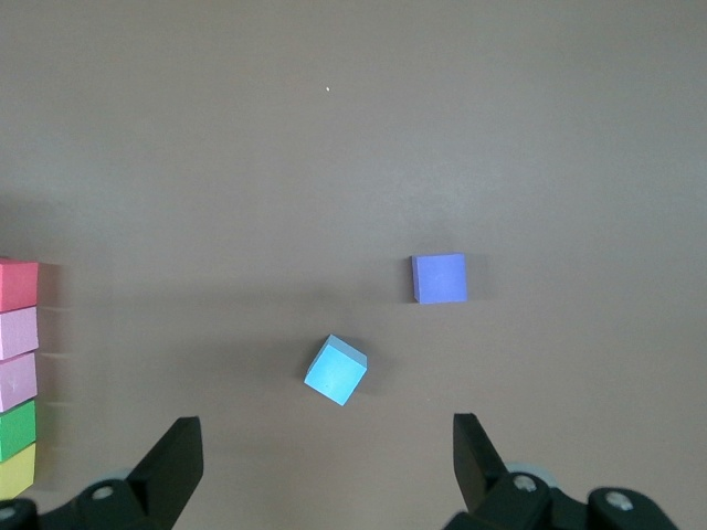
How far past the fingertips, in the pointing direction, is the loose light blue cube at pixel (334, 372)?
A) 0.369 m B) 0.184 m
A) 0.369 m
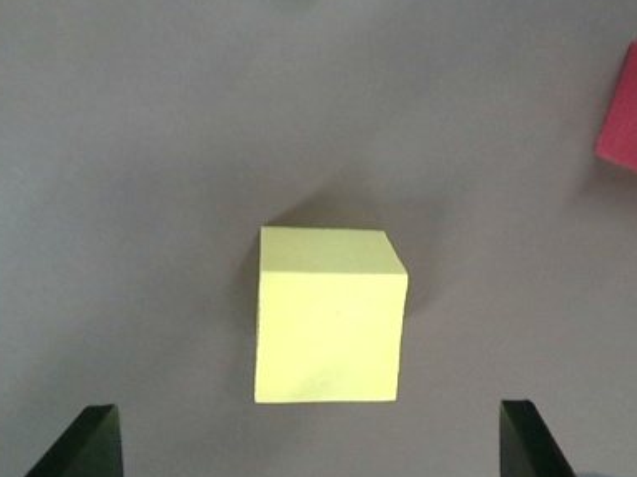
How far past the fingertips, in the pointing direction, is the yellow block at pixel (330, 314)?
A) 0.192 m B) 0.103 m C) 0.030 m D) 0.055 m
B) 0.103 m
